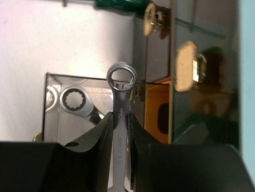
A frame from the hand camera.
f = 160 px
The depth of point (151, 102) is 0.233 m.
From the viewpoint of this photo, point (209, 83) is 0.117 m away.
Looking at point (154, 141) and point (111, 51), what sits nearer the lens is point (154, 141).
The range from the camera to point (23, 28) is 0.270 m.
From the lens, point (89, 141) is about 0.079 m away.
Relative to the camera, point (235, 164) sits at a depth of 0.031 m.
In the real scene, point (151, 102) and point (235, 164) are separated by 0.203 m, point to point.
